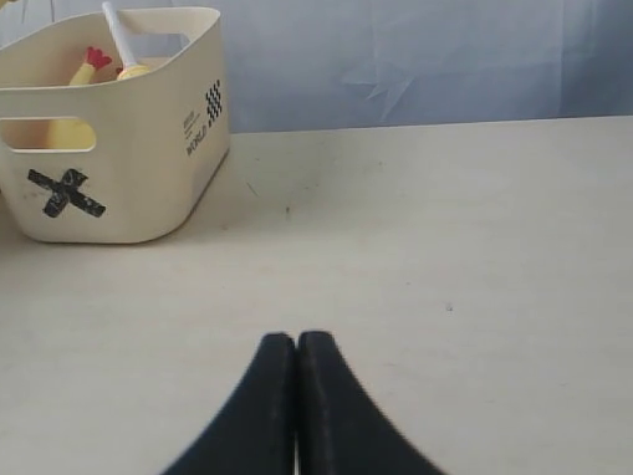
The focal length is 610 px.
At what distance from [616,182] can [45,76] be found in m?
0.540

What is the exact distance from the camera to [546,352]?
15.12 inches

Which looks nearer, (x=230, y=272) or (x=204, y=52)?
(x=230, y=272)

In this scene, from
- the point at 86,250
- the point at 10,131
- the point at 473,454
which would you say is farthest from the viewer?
the point at 86,250

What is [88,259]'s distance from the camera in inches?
19.92

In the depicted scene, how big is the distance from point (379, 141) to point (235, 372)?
353mm

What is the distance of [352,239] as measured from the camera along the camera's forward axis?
50.3cm

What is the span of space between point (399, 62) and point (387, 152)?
0.660ft

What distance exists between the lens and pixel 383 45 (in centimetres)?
76.9

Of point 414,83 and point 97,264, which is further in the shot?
point 414,83

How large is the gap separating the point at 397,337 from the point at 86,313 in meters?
0.225

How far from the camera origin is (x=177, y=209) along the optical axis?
0.523m

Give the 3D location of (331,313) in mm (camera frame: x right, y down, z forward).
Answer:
(10, 53, 427)

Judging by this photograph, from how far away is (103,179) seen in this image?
0.473 metres

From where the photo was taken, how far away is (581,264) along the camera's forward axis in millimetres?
455

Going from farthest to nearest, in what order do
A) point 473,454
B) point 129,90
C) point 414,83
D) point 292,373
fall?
point 414,83
point 129,90
point 473,454
point 292,373

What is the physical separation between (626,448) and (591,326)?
9.2 cm

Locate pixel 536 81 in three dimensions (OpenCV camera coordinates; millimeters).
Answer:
(275, -196, 774)

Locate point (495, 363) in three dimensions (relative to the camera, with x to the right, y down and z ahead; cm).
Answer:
(10.8, 7.6, 37.9)

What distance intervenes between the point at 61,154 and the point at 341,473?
0.448 meters

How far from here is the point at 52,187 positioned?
1.589 ft

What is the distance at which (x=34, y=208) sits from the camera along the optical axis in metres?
0.501

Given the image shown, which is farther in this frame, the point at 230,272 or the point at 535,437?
the point at 230,272
